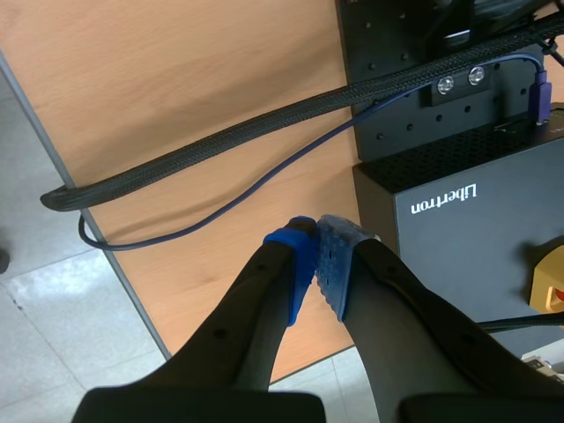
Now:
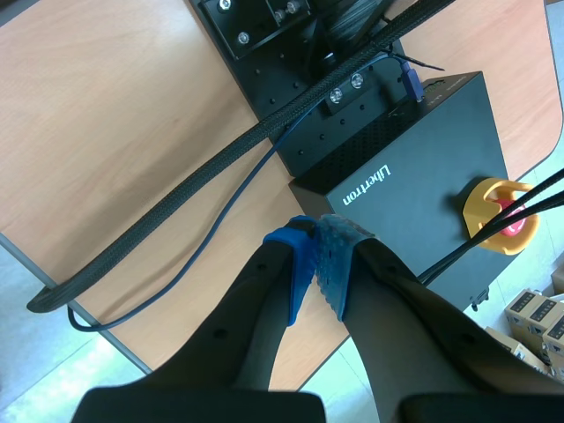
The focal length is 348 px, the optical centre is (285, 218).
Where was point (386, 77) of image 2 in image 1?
[510, 84]
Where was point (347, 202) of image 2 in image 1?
[415, 210]
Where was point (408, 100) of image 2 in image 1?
[525, 119]
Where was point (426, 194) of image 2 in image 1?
[504, 233]
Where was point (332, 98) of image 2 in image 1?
[440, 86]
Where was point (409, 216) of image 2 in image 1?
[475, 250]
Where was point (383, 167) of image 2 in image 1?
[471, 186]
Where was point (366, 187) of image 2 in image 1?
[442, 201]
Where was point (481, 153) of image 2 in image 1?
out of view
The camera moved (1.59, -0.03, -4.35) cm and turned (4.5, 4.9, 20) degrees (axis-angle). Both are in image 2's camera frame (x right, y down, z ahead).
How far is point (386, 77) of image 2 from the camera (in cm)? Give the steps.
In image 1: (510, 84)
Lens distortion: small
Without the rotation = (510, 84) rotated by (-4.5, -4.9, -20) degrees = (415, 61)
Shift in x = 415 − 386 = 29 px
Pixels from centre = 415 − 285 = 130 px
Depth = (focal length × move right − pixels from centre × move ahead) ÷ shift = (348 × 1.59 − 130 × (-4.35)) ÷ 29 = (553.32 − (-565.5)) ÷ 29 = 1118.82 ÷ 29 = 38.6 cm
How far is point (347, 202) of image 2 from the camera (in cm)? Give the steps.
In image 1: (415, 210)
Lens distortion: small
Without the rotation = (415, 210) rotated by (-4.5, -4.9, -20) degrees = (377, 199)
Shift in x = 377 − 347 = 30 px
Pixels from centre = 377 − 285 = 92 px
Depth = (focal length × move right − pixels from centre × move ahead) ÷ shift = (348 × 1.59 − 92 × (-4.35)) ÷ 30 = (553.32 − (-400.2)) ÷ 30 = 953.52 ÷ 30 = 31.8 cm
